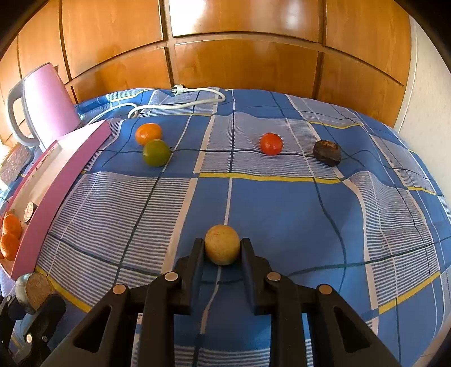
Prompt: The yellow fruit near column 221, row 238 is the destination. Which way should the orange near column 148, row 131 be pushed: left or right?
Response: right

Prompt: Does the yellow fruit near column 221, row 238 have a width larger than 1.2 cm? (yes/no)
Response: Yes

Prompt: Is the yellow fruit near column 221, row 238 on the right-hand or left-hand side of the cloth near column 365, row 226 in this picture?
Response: left

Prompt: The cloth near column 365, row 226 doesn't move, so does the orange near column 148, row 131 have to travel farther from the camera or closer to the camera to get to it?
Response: closer

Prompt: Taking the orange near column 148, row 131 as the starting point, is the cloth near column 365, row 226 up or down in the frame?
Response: down

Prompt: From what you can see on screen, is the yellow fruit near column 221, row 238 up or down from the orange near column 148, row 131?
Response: down

